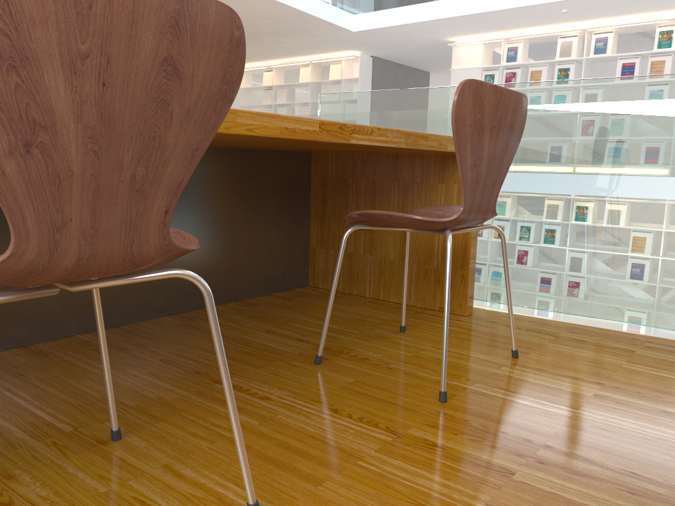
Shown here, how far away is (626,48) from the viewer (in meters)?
8.94

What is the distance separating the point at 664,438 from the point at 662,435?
1 cm

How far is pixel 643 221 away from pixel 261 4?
6.40 m

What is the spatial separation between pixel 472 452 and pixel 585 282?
1070 millimetres

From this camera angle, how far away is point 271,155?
221cm

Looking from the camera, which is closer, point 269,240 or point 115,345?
point 115,345

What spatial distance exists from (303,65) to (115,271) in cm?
1016

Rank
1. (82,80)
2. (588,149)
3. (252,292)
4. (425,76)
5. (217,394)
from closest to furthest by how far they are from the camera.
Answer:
(82,80) < (217,394) < (588,149) < (252,292) < (425,76)

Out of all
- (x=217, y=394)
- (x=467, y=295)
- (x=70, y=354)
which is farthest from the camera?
(x=467, y=295)

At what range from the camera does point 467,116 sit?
124 cm

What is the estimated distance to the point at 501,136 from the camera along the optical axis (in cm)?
136

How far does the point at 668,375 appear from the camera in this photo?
4.88 ft

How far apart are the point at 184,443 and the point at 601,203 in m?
1.47

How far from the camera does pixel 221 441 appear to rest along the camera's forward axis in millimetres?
1065

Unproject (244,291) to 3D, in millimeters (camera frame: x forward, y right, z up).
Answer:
(2181, -346, -144)

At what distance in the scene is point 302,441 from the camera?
1074 mm

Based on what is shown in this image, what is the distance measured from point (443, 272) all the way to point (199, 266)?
2.78 ft

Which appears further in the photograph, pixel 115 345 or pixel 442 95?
pixel 442 95

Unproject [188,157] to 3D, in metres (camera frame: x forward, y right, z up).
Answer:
(0.71, -0.18, 0.12)

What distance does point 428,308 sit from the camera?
2113mm

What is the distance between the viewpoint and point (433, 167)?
2.05 m

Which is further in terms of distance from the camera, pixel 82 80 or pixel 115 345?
pixel 115 345

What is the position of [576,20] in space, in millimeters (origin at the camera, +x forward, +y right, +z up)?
(7078, 2893, 2814)
